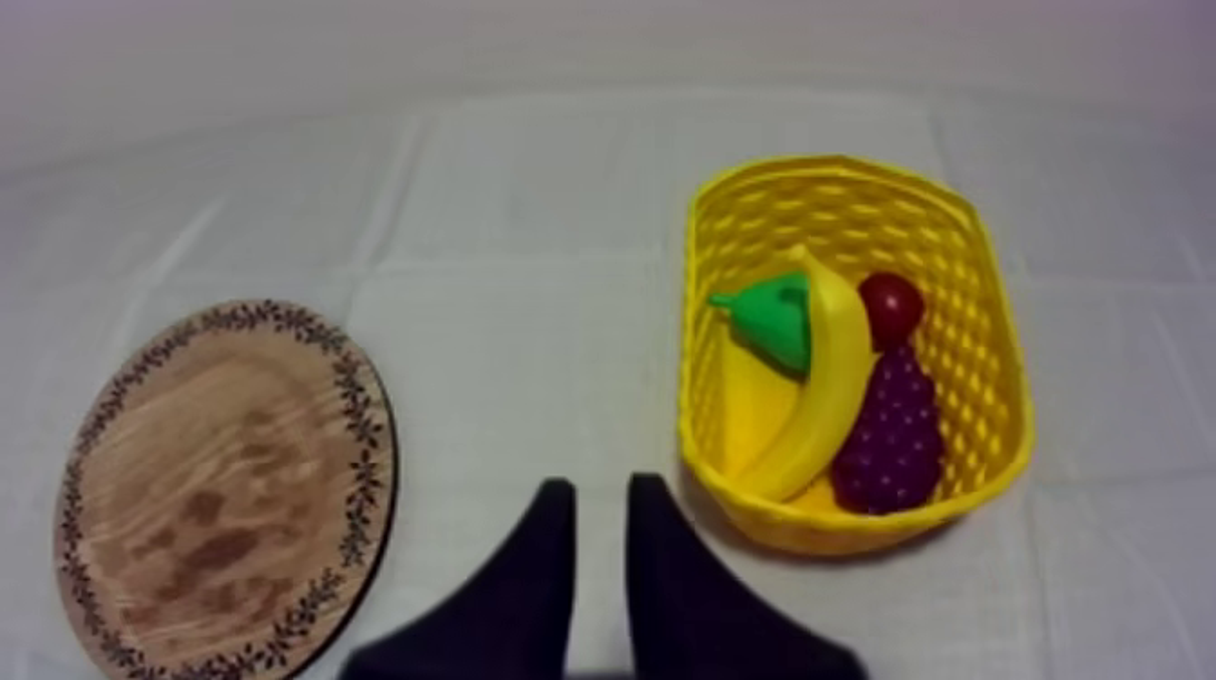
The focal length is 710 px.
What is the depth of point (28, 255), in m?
0.567
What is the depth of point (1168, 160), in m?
0.530
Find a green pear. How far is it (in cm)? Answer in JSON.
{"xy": [777, 322], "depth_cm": 39.9}
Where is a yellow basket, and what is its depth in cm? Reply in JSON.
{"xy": [978, 272], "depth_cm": 36.9}
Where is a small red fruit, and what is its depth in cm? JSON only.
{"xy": [893, 304], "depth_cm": 40.9}
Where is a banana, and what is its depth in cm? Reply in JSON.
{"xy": [826, 389], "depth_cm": 35.9}
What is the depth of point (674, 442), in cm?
41.6
